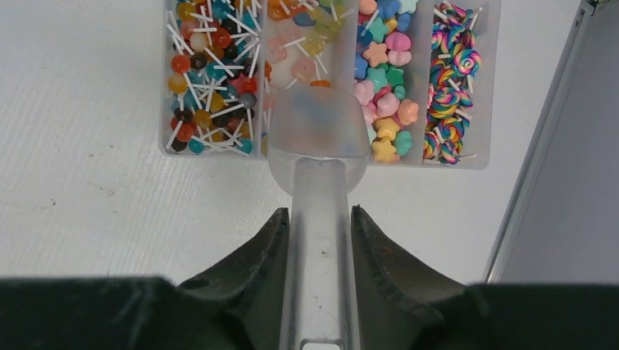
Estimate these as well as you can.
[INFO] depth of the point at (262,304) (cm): 7.3
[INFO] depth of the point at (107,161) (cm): 30.4
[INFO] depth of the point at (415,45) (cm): 32.6
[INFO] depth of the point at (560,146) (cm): 42.5
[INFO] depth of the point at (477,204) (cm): 39.9
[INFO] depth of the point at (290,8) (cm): 30.3
